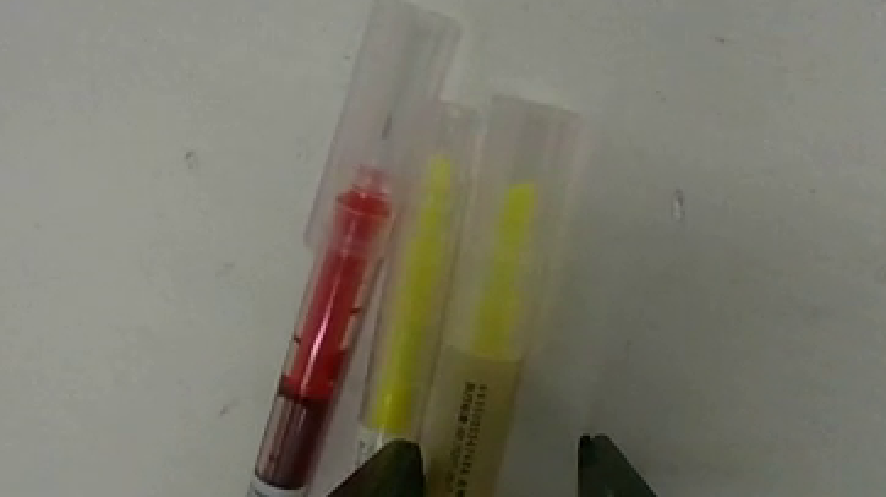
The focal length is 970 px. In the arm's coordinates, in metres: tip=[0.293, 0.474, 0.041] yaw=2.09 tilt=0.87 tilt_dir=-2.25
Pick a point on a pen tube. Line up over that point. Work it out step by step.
Pen tube: pixel (532, 140)
Going straight down, the gripper lands at: (521, 447)
Gap right in the image ~ 0.004 m
Gap up in the image ~ 0.048 m
Image right, in the arm's axes = (cos(yaw), sin(yaw)) = (cos(2.09), sin(2.09)) = (-0.496, 0.868)
Image up, in the arm's axes = (-sin(yaw), cos(yaw)) = (-0.868, -0.496)
Move = gap right * image right + gap up * image up = 0.004 * (-0.496, 0.868) + 0.048 * (-0.868, -0.496) = (-0.044, -0.020) m
Goal = tip + move = (0.293, 0.474) + (-0.044, -0.020) = (0.249, 0.454) m
Distance to move = sqrt((-0.044)**2 + (-0.020)**2) = 0.048 m
Lined up before moving (within 0.02 m)? 0.048 >= 0.02, so no
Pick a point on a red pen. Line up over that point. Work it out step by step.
Red pen: pixel (407, 50)
Going straight down, the gripper lands at: (521, 447)
Gap right in the image ~ -0.014 m
Gap up in the image ~ 0.064 m
Image right, in the arm's axes = (cos(yaw), sin(yaw)) = (cos(2.09), sin(2.09)) = (-0.496, 0.868)
Image up, in the arm's axes = (-sin(yaw), cos(yaw)) = (-0.868, -0.496)
Move = gap right * image right + gap up * image up = -0.014 * (-0.496, 0.868) + 0.064 * (-0.868, -0.496) = (-0.049, -0.044) m
Goal = tip + move = (0.293, 0.474) + (-0.049, -0.044) = (0.244, 0.430) m
Distance to move = sqrt((-0.049)**2 + (-0.044)**2) = 0.066 m
Lined up before moving (within 0.02 m)? 0.066 >= 0.02, so no
